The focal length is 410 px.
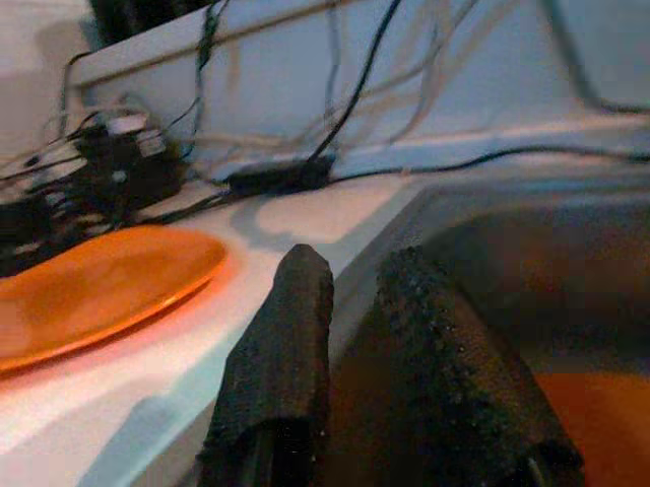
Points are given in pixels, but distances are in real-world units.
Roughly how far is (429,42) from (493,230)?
0.211 metres

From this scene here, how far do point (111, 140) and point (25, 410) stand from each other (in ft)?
1.519

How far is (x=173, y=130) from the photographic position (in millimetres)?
646

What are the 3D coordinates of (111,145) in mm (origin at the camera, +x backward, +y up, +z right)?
(-581, 135, -307)

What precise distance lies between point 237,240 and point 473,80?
0.950 feet

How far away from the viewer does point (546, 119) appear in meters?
0.399

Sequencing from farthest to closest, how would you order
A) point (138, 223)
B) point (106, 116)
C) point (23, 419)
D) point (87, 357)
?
point (106, 116) → point (138, 223) → point (87, 357) → point (23, 419)

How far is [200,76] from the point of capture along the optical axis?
0.578 m

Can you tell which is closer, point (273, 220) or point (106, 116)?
point (273, 220)

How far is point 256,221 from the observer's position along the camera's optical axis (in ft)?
1.429

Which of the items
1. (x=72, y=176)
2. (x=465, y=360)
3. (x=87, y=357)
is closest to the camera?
(x=465, y=360)

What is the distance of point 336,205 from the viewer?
1.406 ft

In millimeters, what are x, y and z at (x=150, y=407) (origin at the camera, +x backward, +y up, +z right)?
(-190, -79, -82)

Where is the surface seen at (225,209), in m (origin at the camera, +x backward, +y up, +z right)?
(-0.500, 0.037, -0.121)

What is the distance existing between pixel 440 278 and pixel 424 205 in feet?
0.987

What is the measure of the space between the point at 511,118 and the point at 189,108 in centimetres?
45.5

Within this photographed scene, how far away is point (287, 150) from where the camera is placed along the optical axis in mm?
546

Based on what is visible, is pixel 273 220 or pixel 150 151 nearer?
pixel 273 220

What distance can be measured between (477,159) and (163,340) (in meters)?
0.354

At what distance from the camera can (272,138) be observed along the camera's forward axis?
0.552 m

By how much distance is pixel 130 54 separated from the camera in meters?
0.620

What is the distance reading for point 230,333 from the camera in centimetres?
24.0

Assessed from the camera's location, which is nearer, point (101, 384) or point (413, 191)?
point (101, 384)
